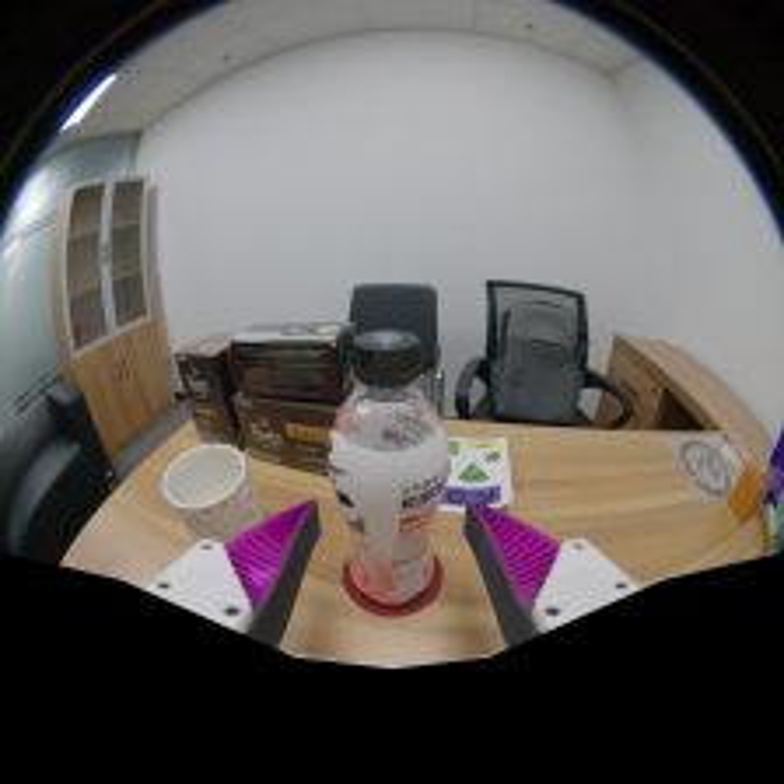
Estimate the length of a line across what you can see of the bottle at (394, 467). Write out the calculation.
Real size ≈ 5.8 cm
Endpoints: (330, 467), (449, 467)
Size in pixels = 449 − 330 = 119 px
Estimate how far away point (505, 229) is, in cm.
125.2
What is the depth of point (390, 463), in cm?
13.3
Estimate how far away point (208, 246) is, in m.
1.515
